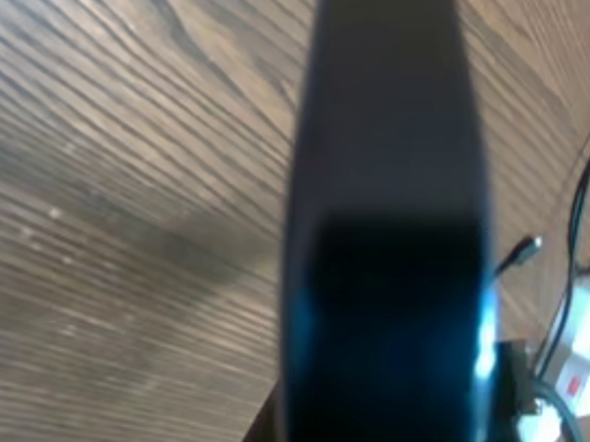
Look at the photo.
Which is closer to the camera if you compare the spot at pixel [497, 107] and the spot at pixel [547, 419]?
spot at pixel [497, 107]
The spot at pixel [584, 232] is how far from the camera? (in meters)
0.593
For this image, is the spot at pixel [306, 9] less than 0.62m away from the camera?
yes
